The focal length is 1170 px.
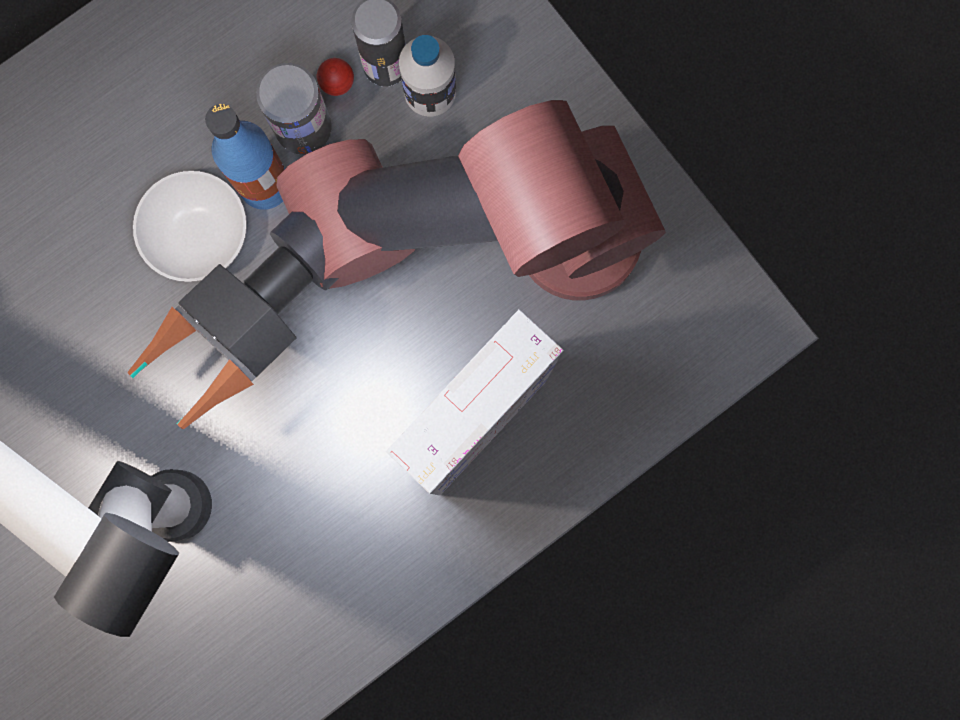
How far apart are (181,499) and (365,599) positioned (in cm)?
23.0

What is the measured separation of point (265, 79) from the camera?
1.237m

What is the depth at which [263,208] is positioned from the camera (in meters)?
1.340

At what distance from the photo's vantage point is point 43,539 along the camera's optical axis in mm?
823

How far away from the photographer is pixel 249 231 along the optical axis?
4.402ft

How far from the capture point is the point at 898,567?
1.944 meters

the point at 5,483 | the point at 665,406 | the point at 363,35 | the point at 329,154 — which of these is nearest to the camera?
the point at 5,483

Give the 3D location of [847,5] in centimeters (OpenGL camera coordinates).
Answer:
(65.1, 62.8, -206.4)

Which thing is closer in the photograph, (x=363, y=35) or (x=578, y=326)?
(x=363, y=35)

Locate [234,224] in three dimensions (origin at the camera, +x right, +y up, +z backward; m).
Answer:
(-0.280, 0.154, -1.328)

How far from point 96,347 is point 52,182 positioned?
0.201 meters

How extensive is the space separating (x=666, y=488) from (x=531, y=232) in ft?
3.518

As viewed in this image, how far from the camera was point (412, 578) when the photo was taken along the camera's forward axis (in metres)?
1.294

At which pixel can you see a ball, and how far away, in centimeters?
(335,76), 132.1 centimeters

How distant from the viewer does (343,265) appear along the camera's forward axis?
114.9cm

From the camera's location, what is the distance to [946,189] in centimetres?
202.4

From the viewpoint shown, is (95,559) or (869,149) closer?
(95,559)

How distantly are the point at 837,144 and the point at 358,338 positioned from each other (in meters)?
1.096
